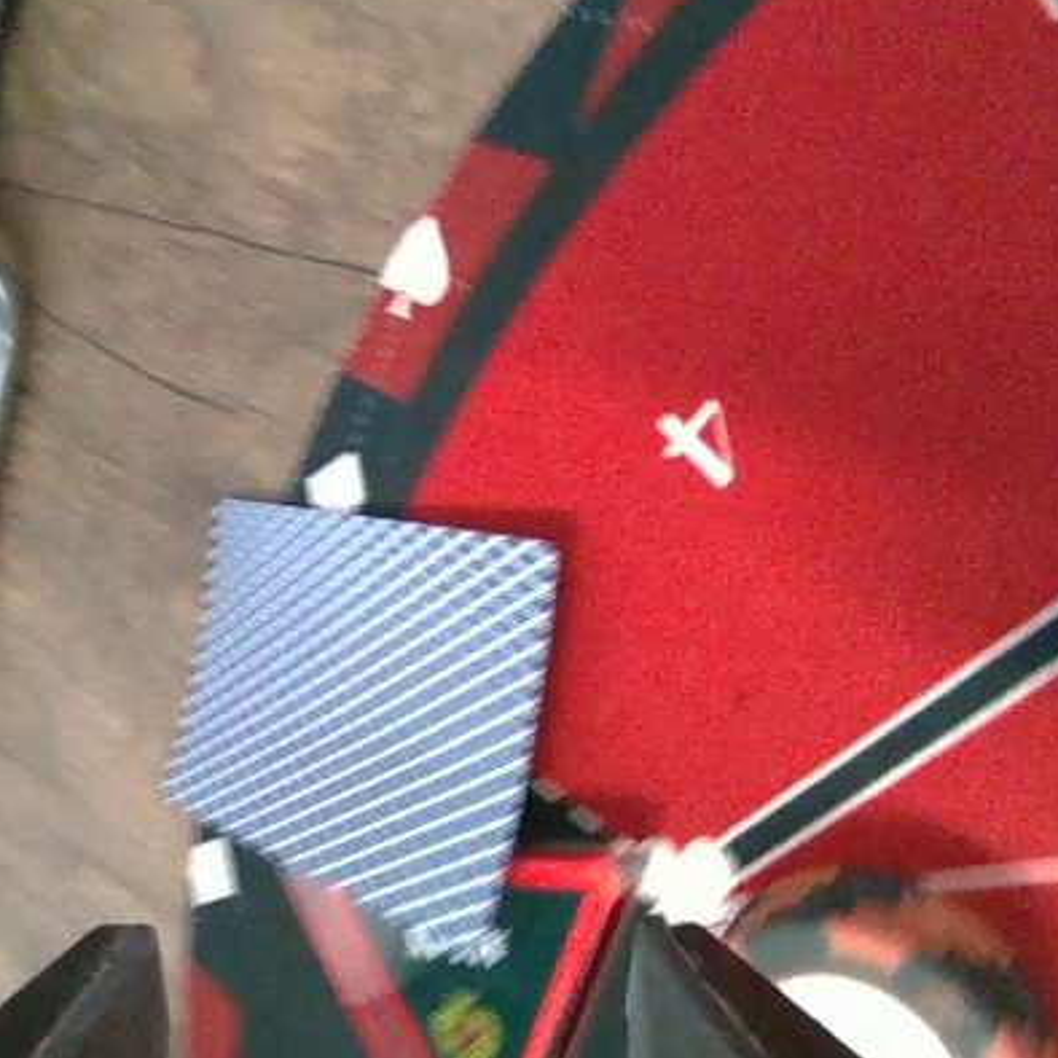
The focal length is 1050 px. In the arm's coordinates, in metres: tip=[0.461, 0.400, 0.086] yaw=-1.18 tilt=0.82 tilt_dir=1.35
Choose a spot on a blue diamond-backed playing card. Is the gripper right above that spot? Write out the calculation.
Blue diamond-backed playing card: at (369, 667)
Where the gripper would land: (707, 858)
Error right in the picture ≈ -0.055 m
Error up in the picture ≈ 0.024 m
Picture right, in the arm's axes = (cos(yaw), sin(yaw)) = (cos(-1.18), sin(-1.18)) = (0.381, -0.925)
Picture up, in the arm's axes = (-sin(yaw), cos(yaw)) = (0.925, 0.381)
Move = error right × picture right + error up × picture up = -0.055 × (0.381, -0.925) + 0.024 × (0.925, 0.381) = (0.001, 0.060) m
New position = tip + move = (0.461, 0.400) + (0.001, 0.060) = (0.462, 0.460) m
Length of the move = √(0.001² + 0.060²) = 0.060 m
Lined up (within 0.02 m)? 0.060 ≥ 0.02, so no
